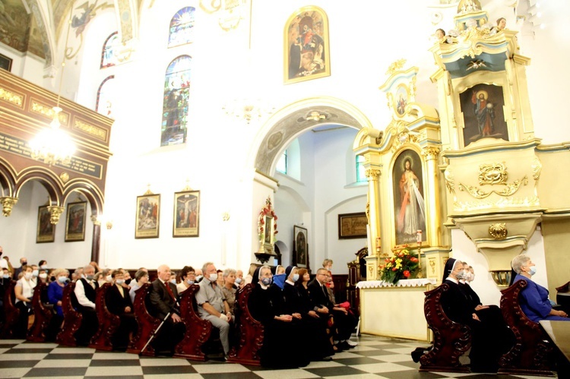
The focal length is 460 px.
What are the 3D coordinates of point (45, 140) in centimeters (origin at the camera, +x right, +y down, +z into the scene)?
(-552, -114, 1070)

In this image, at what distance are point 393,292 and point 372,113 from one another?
4411mm

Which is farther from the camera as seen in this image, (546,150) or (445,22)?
(445,22)

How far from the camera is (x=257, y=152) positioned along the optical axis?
41.7 feet

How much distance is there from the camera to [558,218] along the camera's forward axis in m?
7.34

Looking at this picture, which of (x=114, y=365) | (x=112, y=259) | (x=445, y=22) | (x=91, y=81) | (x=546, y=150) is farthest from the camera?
(x=91, y=81)

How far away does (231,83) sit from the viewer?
1328 centimetres

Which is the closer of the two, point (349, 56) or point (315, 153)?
point (349, 56)

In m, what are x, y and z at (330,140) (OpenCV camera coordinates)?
(1.87, -2.00, 18.80)

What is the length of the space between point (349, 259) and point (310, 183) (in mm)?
3416

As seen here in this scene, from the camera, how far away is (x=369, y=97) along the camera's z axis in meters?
11.4

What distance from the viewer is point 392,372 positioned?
4.89 meters

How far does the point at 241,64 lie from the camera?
43.6ft

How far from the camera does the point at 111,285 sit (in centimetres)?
702

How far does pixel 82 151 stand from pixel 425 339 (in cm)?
1052

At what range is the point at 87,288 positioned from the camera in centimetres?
752

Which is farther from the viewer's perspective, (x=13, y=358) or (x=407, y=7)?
(x=407, y=7)

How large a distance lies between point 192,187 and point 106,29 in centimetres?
783

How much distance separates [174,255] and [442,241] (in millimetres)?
7388

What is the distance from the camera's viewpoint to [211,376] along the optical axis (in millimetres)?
4641

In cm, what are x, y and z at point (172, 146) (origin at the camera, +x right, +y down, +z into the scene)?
(-334, -129, 1380)

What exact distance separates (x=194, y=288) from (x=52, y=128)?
22.1 feet

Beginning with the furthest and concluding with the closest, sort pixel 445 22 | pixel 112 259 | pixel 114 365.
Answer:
1. pixel 112 259
2. pixel 445 22
3. pixel 114 365
